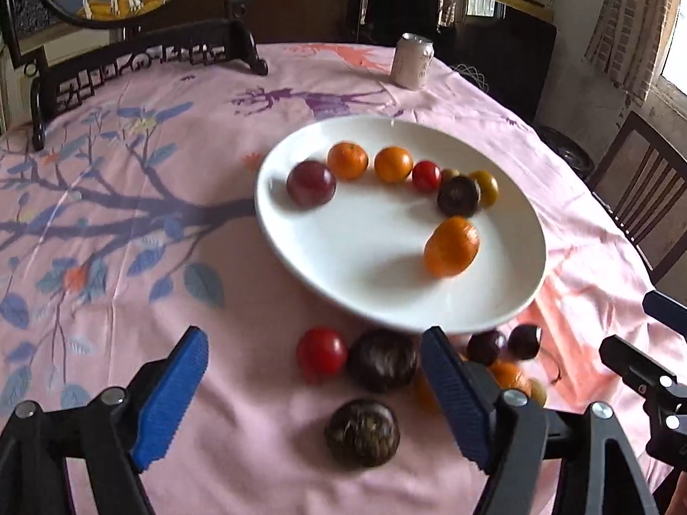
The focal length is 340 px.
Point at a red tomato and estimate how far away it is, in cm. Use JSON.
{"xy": [321, 353], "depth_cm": 17.9}
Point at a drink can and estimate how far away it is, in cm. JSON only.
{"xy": [413, 61], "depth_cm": 47.7}
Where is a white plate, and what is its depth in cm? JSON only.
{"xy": [367, 288], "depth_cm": 23.2}
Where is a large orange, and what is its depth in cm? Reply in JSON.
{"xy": [451, 247], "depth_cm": 21.6}
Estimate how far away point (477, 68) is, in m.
1.16
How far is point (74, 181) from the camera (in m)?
0.30
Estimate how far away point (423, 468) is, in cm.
15.5
